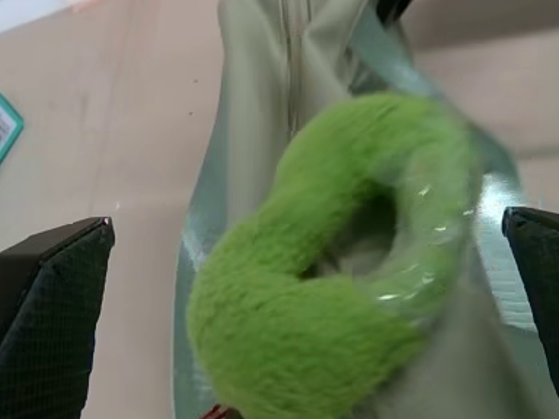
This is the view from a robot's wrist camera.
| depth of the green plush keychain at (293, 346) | 9.8 cm |
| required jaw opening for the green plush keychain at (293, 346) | 4.0 cm |
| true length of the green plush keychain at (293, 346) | 7.4 cm |
